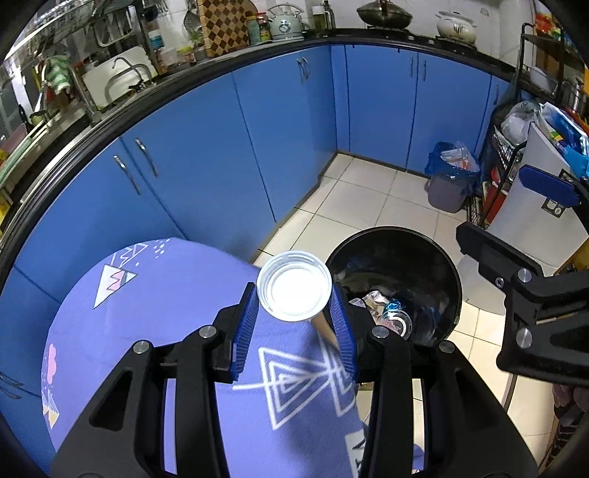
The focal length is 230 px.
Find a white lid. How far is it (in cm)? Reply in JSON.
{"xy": [294, 290], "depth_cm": 12.5}
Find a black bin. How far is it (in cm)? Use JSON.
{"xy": [454, 293], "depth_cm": 27.3}
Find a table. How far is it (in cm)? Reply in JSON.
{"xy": [110, 330], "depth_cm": 23.0}
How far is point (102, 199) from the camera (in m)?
0.352
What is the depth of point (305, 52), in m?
0.721
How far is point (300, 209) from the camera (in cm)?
116.4
